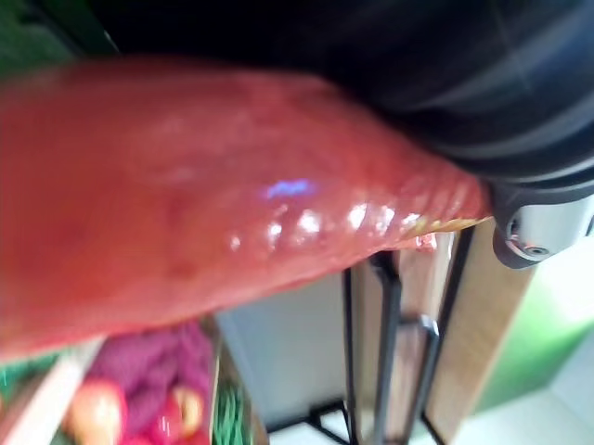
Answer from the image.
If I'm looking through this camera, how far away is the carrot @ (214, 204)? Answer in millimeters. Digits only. 52
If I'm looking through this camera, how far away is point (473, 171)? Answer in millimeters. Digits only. 80
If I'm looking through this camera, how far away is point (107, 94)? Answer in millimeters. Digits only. 63
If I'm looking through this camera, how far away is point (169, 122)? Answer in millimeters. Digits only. 60
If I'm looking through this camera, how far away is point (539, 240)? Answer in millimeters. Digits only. 109
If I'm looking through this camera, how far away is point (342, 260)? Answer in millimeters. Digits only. 68
